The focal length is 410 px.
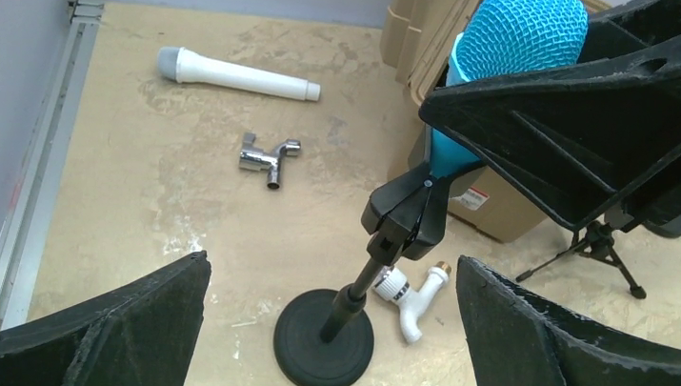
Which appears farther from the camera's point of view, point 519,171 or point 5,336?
point 519,171

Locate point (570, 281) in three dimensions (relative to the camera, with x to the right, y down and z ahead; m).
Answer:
(0.324, 0.124, 0.558)

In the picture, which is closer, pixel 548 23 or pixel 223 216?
pixel 548 23

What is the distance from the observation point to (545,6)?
14.3 cm

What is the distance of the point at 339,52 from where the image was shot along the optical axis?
722mm

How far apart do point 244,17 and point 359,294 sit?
59.3cm

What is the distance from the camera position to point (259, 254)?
48.9cm

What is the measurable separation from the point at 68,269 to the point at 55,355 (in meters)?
0.440

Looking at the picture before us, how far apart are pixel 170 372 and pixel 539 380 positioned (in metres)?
0.096

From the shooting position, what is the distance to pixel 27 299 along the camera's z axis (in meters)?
0.417

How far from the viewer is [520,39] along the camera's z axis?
0.143m

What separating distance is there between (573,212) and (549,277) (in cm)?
46.1

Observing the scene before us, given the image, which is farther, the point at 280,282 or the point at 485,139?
the point at 280,282

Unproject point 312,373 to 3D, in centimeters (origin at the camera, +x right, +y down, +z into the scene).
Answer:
(-2.8, 18.3, 41.4)

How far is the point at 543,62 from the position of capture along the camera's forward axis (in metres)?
0.145

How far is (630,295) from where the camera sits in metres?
0.565

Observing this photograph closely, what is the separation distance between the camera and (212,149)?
0.558 metres
